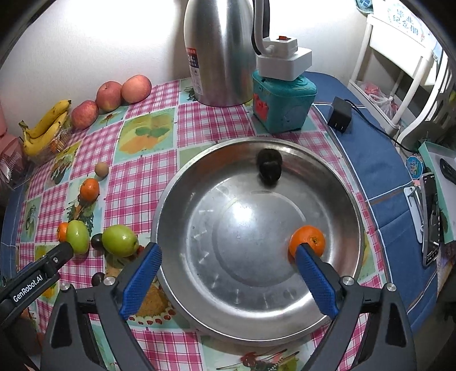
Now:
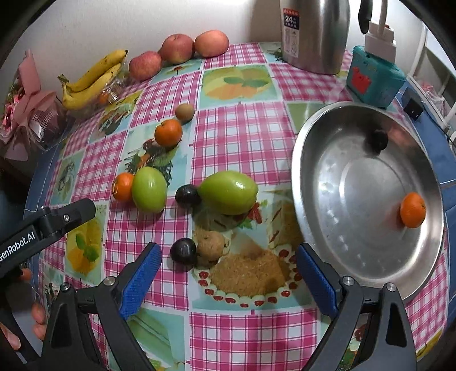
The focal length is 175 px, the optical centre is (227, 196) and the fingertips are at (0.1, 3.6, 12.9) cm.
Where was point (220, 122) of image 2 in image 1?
[124, 177]
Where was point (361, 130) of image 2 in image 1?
[250, 165]
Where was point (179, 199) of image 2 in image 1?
[93, 245]
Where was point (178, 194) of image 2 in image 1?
[92, 241]
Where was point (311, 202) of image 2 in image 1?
[178, 247]
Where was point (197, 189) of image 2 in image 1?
[101, 238]
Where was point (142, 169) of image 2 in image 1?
[73, 220]
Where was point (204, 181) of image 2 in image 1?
[103, 233]
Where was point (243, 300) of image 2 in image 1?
[139, 319]
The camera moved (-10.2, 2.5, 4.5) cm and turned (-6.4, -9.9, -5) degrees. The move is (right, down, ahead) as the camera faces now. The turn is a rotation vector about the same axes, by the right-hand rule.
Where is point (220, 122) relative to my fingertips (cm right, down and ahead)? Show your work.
Same point in image 1: (124, 177)
Lens distortion: too large to triangulate
Depth ≈ 21.0 cm
Right of the camera ≈ -0.9 cm
Down from the camera ≈ -9.4 cm
Offset = (right, down, depth) − fingertips = (-0.9, -9.4, 21.0) − (0.1, 3.6, 12.9) = (-1.0, -13.0, 8.1) cm
Between the fingers? no
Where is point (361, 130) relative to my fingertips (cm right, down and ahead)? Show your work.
Same point in image 1: (250, 165)
Lens distortion: too large to triangulate
Depth ≈ 16.5 cm
Right of the camera ≈ 17.4 cm
Down from the camera ≈ -8.5 cm
Offset = (right, down, depth) − fingertips = (17.4, -8.5, 16.5) − (0.1, 3.6, 12.9) = (17.3, -12.1, 3.6) cm
Between the fingers? no
